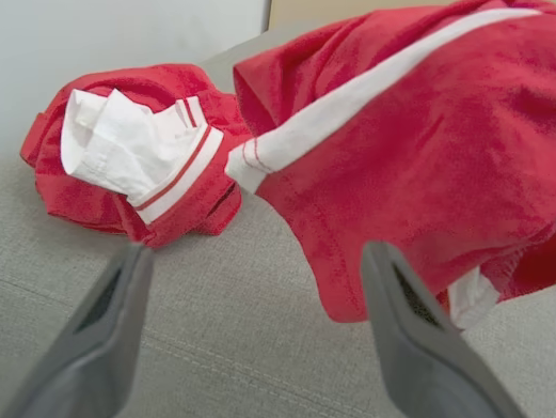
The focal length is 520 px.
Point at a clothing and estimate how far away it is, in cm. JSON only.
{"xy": [426, 110], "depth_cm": 16.1}
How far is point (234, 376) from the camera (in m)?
0.332
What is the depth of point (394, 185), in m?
0.172
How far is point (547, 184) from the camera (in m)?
0.146
